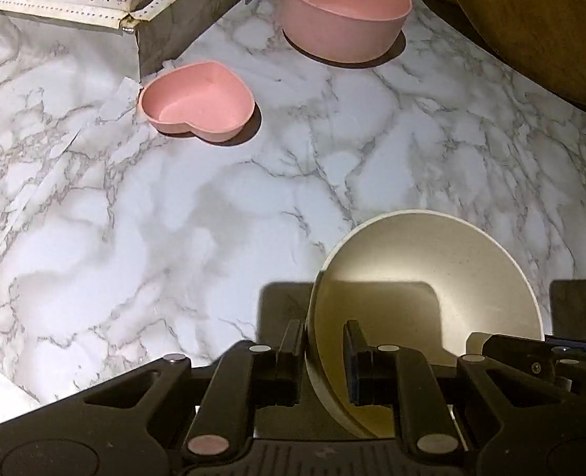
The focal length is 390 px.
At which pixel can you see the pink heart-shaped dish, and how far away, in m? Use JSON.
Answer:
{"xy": [197, 102], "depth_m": 0.265}

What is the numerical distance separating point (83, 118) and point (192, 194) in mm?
111

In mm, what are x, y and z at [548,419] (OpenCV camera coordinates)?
(48, 35, 57)

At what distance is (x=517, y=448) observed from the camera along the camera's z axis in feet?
0.170

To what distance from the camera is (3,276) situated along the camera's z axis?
194 millimetres

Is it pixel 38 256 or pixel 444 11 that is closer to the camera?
pixel 38 256

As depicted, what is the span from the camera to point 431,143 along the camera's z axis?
0.286 m

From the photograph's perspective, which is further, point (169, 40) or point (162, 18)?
point (169, 40)

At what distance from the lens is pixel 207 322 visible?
20.5 centimetres

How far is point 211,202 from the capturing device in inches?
9.30

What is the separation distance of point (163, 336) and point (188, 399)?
0.120m

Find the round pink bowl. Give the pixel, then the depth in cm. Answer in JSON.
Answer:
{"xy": [343, 16], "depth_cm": 25.2}

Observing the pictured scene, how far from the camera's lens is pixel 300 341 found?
0.400ft

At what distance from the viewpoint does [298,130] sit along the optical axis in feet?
0.888

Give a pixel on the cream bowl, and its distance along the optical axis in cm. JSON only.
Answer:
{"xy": [426, 285], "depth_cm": 20.5}

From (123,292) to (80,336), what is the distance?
36 mm

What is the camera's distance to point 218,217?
233mm

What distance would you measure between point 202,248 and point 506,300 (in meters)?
0.168

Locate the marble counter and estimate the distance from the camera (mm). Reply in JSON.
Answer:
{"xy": [161, 212], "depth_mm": 228}

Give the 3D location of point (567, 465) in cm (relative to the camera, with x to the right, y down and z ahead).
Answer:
(4.4, 3.8, 4.4)

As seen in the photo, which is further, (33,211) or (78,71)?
(78,71)
